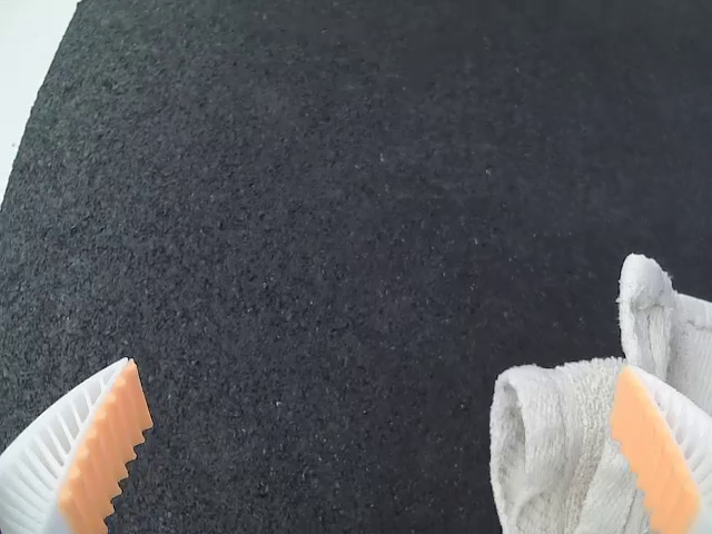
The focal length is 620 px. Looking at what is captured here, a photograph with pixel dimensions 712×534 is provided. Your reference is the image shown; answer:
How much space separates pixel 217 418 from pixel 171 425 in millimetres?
17

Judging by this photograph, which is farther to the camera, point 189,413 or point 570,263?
point 570,263

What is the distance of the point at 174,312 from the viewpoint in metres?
0.206

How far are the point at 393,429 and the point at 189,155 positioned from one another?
5.15 inches

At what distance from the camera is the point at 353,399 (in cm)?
20.0

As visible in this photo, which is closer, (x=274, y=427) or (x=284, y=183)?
(x=274, y=427)

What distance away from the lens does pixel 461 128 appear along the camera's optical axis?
0.240m

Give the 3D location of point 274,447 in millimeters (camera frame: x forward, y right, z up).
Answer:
(192, -36, -56)

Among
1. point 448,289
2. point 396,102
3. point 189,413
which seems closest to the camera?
point 189,413

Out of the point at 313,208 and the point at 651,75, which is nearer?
the point at 313,208

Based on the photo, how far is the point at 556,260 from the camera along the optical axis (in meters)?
0.222

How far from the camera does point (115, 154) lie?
228mm

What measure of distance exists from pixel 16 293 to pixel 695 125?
314mm

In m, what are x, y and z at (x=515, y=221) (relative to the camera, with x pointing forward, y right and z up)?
(0.226, 0.050, 0.021)

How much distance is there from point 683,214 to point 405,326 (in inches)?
5.17

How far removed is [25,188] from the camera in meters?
0.221

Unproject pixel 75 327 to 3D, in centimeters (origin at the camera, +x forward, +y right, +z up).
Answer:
(20.1, -11.5, -1.8)

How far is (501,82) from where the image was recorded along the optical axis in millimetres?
250

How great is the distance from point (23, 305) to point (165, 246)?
67 mm

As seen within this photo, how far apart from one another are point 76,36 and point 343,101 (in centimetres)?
15.2

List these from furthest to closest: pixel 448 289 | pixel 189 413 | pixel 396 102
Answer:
pixel 396 102
pixel 448 289
pixel 189 413

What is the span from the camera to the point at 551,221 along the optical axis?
22.7 centimetres

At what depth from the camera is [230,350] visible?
0.203m
